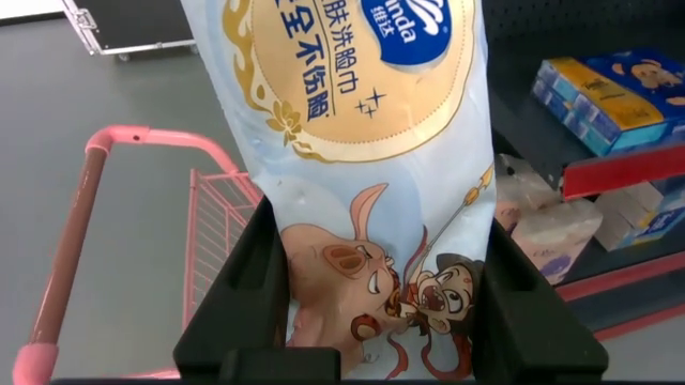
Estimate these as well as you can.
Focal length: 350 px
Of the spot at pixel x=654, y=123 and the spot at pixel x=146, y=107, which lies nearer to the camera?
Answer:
It's the spot at pixel x=654, y=123.
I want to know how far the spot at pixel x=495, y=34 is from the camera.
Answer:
Roughly 60.9 cm.
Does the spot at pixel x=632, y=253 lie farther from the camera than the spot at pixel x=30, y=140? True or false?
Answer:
False
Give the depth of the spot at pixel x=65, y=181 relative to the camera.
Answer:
The spot at pixel x=65, y=181 sits about 174.9 cm away.
